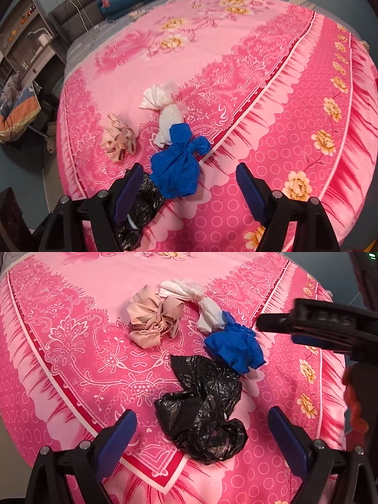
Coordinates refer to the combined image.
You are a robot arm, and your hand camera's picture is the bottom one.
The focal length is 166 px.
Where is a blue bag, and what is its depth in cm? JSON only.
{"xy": [234, 347], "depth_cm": 19.7}
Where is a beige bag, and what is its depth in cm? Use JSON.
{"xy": [153, 320], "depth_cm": 18.6}
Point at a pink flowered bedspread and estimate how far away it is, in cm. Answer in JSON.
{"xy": [94, 269], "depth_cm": 25.7}
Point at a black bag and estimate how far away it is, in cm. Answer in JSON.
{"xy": [202, 410], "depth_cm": 12.9}
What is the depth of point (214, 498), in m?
0.119
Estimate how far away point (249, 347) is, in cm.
19.7
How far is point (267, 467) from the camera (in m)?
0.153
